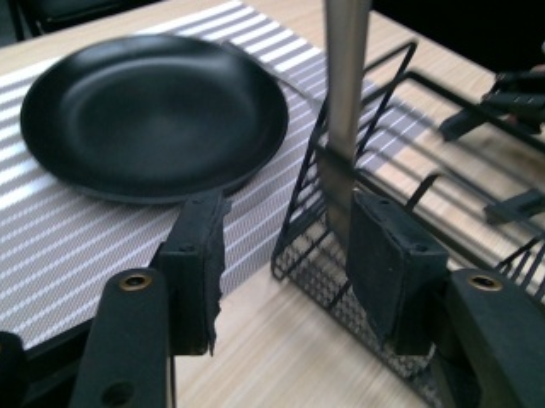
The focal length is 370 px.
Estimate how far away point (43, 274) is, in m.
0.234
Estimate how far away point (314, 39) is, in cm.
44.1
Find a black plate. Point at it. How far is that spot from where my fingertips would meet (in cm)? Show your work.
Where the fingertips would meet: pixel (288, 228), depth ~ 11.4 cm
Black plate: pixel (155, 111), depth ~ 32.5 cm
Ahead = object depth - fingertip depth = 32.5 - 11.4 = 21.1 cm
Right of the fingertips ~ -9.9 cm
Down from the fingertips ~ -8.9 cm
Straight-line distance = sqrt(ahead**2 + right**2 + down**2) = sqrt(21.1**2 + (-9.9)**2 + (-8.9)**2) = 24.9 cm
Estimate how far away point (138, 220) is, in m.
0.265
